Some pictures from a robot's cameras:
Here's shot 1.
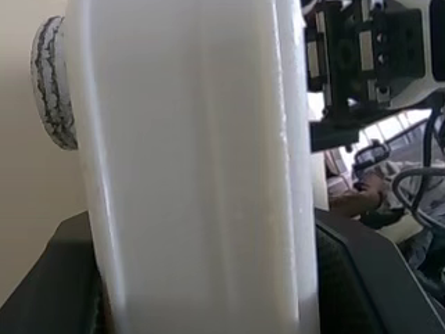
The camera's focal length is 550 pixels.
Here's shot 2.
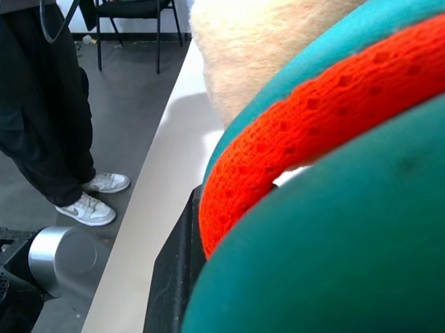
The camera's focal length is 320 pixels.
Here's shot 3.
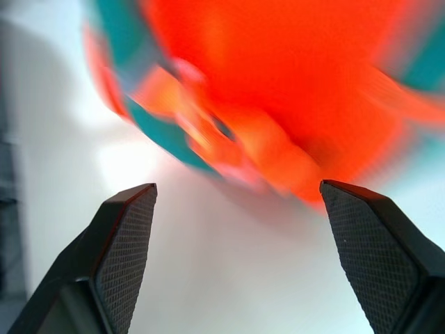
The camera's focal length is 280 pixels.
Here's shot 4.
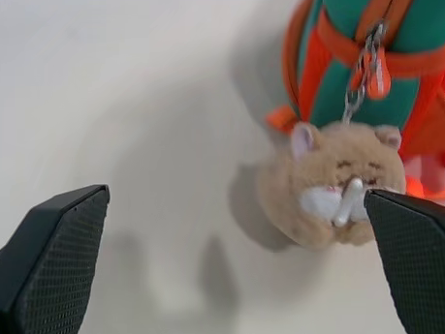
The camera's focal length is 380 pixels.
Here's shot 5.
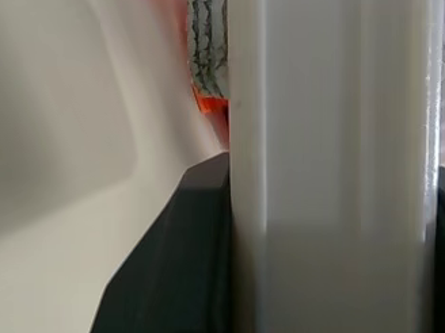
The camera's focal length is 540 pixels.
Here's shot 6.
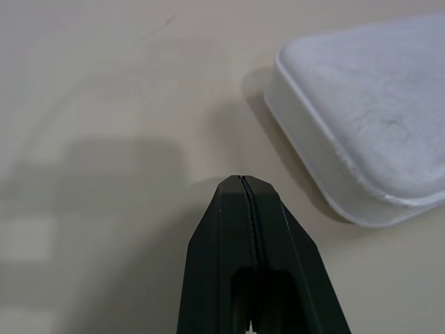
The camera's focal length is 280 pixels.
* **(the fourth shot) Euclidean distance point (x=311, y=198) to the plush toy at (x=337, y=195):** 1.2 centimetres
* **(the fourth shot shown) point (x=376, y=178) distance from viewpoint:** 16.4 centimetres
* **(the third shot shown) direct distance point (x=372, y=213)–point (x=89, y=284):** 7.0 centimetres
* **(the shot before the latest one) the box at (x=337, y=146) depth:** 6.6 centimetres
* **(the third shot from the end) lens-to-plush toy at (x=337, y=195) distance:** 16.5 centimetres
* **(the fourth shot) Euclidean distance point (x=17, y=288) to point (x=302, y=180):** 13.4 centimetres
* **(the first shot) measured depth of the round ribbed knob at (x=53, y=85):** 7.4 centimetres
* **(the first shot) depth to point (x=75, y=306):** 6.2 centimetres
